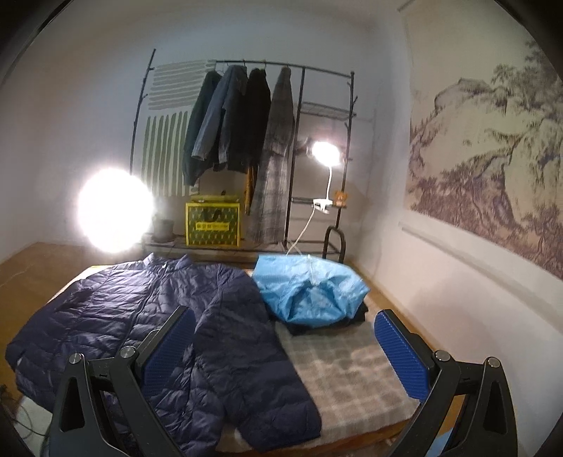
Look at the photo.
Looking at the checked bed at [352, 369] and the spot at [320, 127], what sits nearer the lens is the checked bed at [352, 369].
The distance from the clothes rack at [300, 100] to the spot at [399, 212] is 963 mm.
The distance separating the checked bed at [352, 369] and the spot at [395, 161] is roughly 1359 mm.
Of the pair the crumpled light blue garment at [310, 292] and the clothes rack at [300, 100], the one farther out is the clothes rack.
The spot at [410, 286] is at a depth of 1145 mm.
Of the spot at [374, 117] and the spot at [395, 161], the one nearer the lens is the spot at [395, 161].
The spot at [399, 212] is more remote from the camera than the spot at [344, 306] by 736 mm.
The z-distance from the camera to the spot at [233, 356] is 398 mm.
